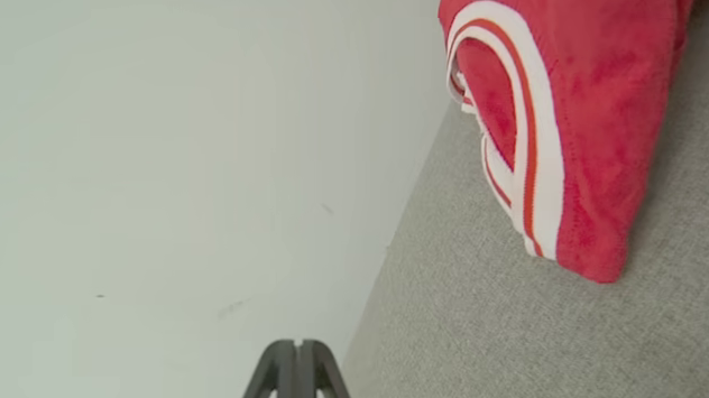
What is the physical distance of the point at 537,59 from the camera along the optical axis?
0.185 m

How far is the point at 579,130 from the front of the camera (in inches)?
6.61

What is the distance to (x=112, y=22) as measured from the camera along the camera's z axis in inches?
17.21

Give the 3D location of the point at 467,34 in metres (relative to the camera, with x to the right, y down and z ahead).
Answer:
(0.043, -0.063, 0.229)

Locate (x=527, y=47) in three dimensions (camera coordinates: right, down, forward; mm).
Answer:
(55, -48, 191)

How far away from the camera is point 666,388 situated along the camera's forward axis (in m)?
0.162

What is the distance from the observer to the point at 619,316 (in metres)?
0.189

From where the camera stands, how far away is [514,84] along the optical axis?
0.197 metres

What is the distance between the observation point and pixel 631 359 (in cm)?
17.8

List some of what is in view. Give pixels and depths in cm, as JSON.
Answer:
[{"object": "garment", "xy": [586, 43], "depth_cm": 16.1}]

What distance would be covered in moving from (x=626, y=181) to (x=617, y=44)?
0.037m

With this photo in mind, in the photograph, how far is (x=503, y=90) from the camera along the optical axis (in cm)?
20.6
